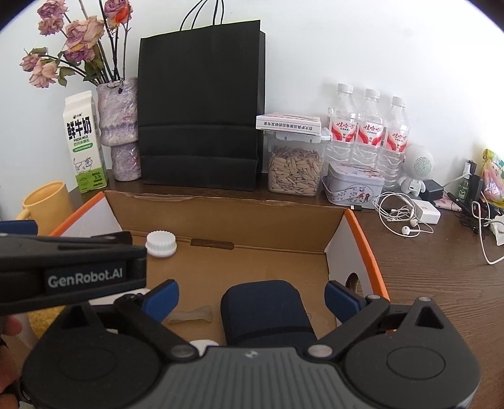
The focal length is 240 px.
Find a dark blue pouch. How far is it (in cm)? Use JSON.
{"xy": [266, 311], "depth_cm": 18.2}
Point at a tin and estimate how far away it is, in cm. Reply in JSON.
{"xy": [354, 186], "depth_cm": 39.3}
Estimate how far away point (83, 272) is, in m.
0.070
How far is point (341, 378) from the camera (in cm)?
4.5
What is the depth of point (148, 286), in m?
0.242
